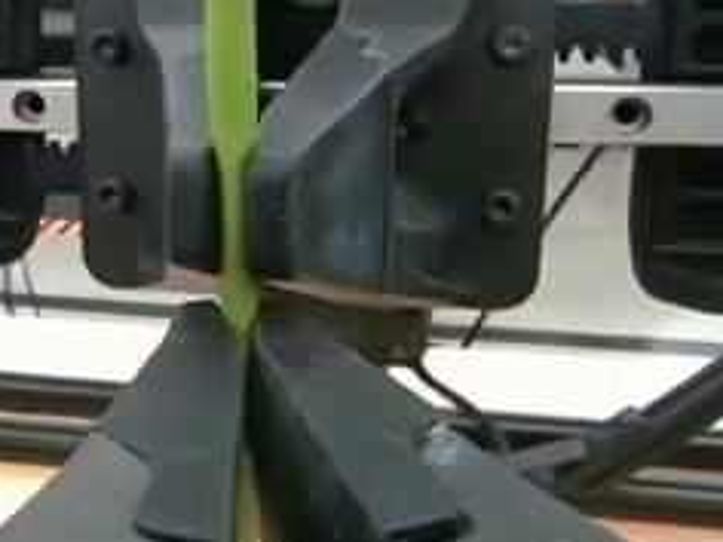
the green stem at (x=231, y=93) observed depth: 9.6 cm
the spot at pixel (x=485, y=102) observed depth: 15.1 cm
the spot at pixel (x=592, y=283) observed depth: 287.9 cm
